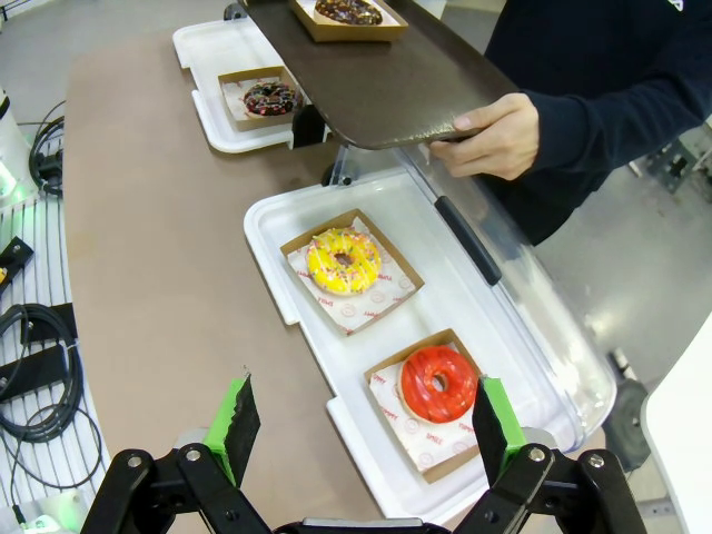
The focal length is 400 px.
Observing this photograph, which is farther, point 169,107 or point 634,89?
point 169,107

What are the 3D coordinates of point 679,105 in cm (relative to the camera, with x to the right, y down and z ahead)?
(42.7, -22.6, 37.2)

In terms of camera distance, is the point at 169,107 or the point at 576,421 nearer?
the point at 576,421

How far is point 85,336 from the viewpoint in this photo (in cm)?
41.5

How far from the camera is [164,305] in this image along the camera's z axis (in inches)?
18.09

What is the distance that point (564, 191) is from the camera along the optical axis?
2.039 feet

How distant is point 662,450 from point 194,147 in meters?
0.953

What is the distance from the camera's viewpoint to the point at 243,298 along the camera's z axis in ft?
1.596

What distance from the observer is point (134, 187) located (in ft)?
1.744

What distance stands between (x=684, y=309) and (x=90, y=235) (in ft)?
9.266

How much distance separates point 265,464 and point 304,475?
44 mm

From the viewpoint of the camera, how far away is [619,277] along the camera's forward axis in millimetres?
1888

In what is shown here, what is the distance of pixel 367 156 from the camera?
648 millimetres

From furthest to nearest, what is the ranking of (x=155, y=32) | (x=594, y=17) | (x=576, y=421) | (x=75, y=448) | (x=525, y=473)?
(x=155, y=32) > (x=75, y=448) > (x=594, y=17) > (x=576, y=421) > (x=525, y=473)

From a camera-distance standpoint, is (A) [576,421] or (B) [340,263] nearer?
(A) [576,421]

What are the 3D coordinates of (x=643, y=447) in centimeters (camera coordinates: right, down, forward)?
(100.4, 59.9, 105.8)

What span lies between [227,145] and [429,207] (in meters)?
0.325

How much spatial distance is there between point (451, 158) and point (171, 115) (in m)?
0.510

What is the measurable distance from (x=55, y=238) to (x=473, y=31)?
3640 millimetres

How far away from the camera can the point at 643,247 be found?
207.6 centimetres

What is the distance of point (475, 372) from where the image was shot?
465 millimetres

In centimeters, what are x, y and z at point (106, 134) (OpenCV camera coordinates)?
(-43.3, -24.6, 57.3)

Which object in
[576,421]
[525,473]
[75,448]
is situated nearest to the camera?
[525,473]
